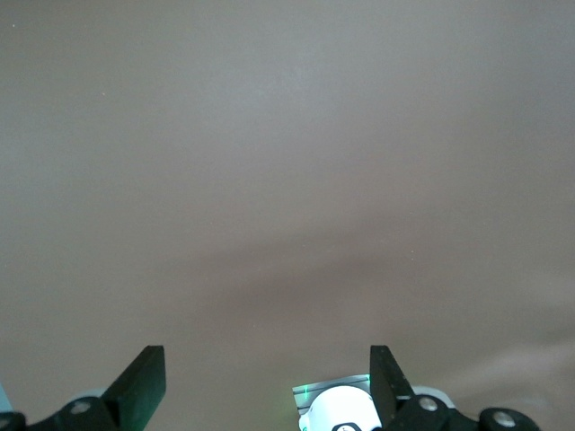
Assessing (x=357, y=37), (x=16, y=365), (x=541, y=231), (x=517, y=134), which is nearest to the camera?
(x=357, y=37)

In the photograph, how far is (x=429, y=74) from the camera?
587 mm

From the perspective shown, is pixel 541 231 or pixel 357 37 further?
pixel 541 231

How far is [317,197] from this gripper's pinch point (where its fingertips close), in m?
0.482

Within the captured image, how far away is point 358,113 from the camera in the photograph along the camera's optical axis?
600mm

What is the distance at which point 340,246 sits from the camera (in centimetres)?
65.3

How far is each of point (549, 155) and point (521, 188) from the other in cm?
7.2

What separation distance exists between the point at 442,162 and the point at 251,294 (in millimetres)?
429

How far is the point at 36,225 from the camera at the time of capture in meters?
0.639

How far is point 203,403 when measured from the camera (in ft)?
2.383

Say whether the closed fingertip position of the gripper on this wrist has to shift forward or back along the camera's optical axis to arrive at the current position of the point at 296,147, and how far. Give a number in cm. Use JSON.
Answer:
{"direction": "forward", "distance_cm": 44.7}

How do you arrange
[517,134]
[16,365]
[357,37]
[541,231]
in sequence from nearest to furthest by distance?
[357,37] < [517,134] < [541,231] < [16,365]

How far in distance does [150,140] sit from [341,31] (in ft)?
1.225

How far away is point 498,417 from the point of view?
0.095 metres

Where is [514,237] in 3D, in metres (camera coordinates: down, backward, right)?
(0.034, -0.652, 0.423)

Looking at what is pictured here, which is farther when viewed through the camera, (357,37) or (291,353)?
(291,353)

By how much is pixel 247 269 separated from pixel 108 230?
268 mm

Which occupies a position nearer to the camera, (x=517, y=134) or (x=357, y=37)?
(x=357, y=37)

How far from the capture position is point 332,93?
0.592m

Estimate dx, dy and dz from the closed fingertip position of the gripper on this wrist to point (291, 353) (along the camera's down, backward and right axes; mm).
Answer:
(208, -538, 13)

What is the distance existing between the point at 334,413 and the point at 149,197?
53.3 centimetres

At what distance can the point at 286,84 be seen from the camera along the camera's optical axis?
23.16 inches

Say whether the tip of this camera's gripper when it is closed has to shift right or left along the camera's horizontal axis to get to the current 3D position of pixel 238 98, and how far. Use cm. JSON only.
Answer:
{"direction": "left", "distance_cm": 7.8}

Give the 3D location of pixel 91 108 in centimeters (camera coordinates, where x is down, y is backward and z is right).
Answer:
(-19.1, -59.4, -34.2)

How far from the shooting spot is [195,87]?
1.930 ft

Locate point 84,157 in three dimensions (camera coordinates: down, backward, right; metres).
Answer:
(-0.110, -0.613, -0.364)

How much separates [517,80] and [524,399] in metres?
0.643
